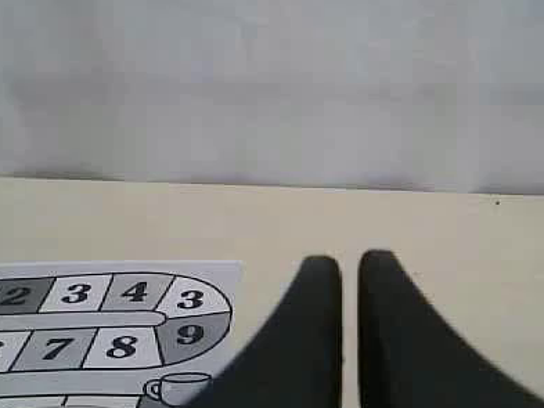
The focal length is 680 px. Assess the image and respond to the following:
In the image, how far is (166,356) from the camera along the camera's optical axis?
48.7cm

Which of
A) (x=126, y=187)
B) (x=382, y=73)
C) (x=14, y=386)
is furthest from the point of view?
(x=126, y=187)

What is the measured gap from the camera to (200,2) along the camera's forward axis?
0.655m

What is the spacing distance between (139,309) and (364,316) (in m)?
0.454

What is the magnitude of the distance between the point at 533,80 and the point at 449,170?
0.125 meters

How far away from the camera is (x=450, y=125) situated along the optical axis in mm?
681

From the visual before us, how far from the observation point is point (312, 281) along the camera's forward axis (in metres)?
0.104

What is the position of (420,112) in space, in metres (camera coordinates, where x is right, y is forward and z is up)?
(0.150, 0.679, 0.092)

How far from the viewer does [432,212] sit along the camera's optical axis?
67.3cm

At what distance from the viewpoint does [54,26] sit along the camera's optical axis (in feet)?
2.253

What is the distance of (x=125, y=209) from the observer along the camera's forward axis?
2.262 ft

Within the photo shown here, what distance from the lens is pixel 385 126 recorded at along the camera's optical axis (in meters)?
0.691

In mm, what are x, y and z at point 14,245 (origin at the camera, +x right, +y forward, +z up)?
(-226, 630, -35)

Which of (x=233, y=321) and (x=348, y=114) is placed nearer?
(x=233, y=321)

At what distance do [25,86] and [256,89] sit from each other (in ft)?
0.787

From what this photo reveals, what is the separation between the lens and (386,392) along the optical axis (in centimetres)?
8.1

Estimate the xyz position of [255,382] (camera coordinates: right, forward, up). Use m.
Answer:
(-0.002, 0.077, -0.019)

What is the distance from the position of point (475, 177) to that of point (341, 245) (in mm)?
187

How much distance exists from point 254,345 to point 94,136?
685mm

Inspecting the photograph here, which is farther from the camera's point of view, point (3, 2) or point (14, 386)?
point (3, 2)

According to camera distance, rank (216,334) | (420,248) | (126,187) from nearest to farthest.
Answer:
(216,334) → (420,248) → (126,187)

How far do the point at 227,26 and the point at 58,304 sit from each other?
0.300 m

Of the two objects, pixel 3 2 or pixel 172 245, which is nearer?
pixel 172 245
